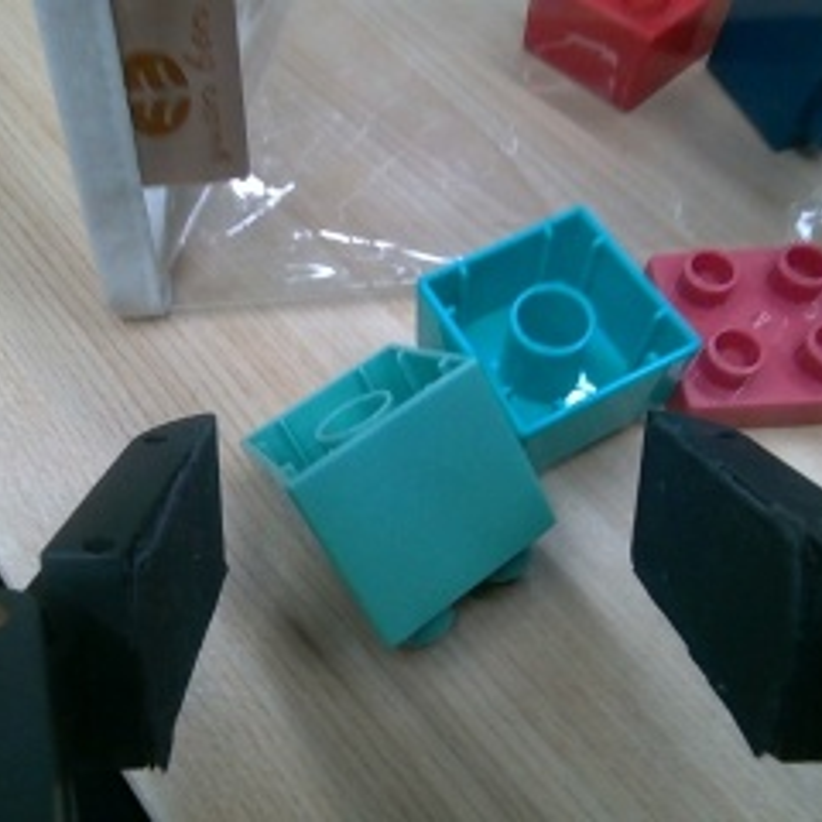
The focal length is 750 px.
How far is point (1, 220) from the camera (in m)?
0.159
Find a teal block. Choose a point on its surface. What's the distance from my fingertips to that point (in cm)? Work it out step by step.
Where the fingertips would meet: at (424, 454), depth ~ 11.2 cm
Teal block: at (395, 457), depth ~ 9.8 cm
Ahead = object depth - fingertip depth = 9.8 - 11.2 = -1.4 cm
Right of the fingertips ~ -0.5 cm
Down from the fingertips ~ -0.1 cm
Distance = sqrt(ahead**2 + right**2 + down**2) = sqrt((-1.4)**2 + (-0.5)**2 + (-0.1)**2) = 1.5 cm
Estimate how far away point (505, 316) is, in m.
0.125
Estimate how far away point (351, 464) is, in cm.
9.6
